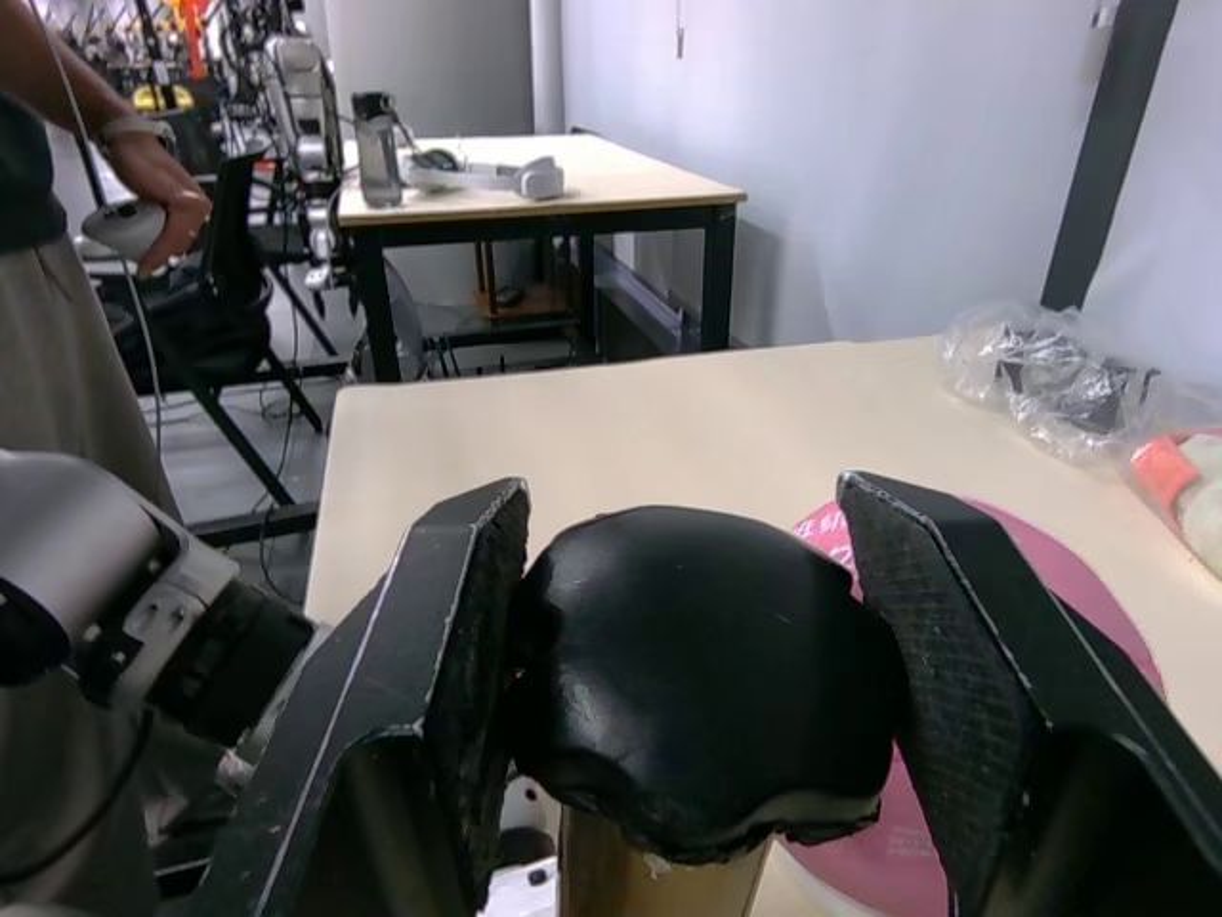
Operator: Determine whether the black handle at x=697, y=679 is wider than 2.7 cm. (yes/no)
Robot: Yes.
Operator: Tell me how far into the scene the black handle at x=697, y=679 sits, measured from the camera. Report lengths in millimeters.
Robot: I'd say 70 mm.
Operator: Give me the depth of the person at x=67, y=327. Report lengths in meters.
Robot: Around 0.755 m.
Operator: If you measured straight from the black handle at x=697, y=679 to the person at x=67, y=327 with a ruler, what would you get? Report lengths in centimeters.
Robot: Just about 89.5 cm.
